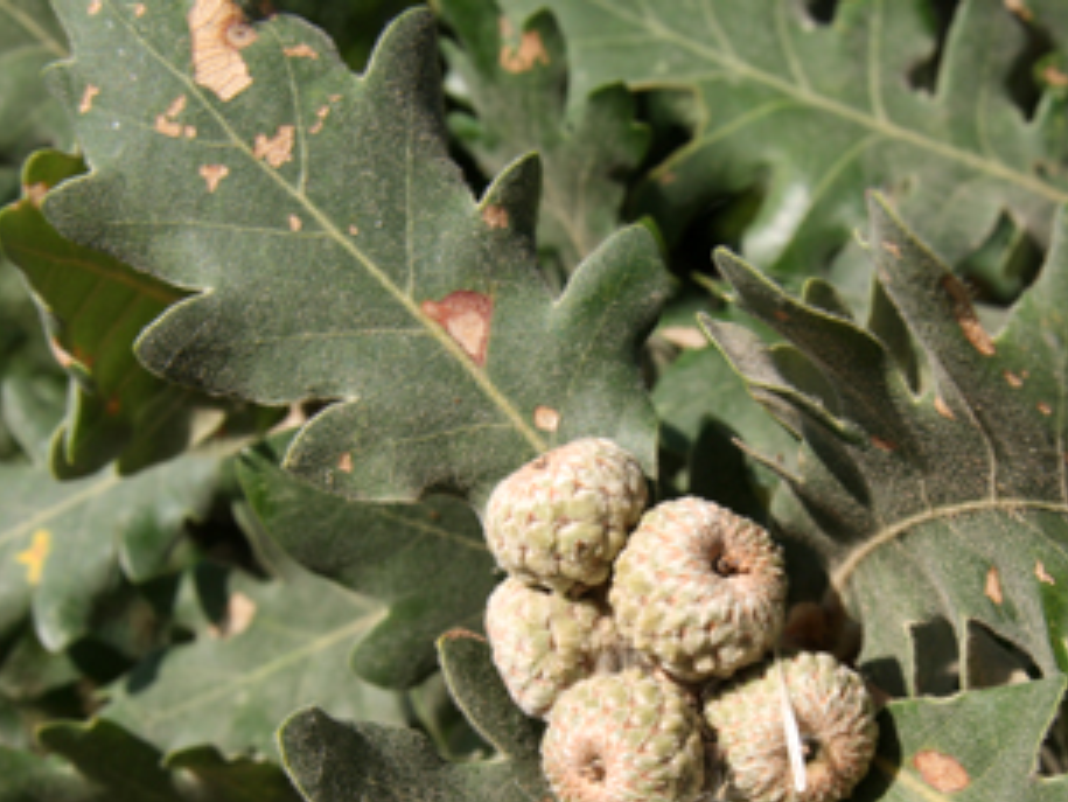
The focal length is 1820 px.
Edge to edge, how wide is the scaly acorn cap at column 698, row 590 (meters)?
0.015 m

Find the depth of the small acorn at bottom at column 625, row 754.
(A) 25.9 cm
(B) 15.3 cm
B

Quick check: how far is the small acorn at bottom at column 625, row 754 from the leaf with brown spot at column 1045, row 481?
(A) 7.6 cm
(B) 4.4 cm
B

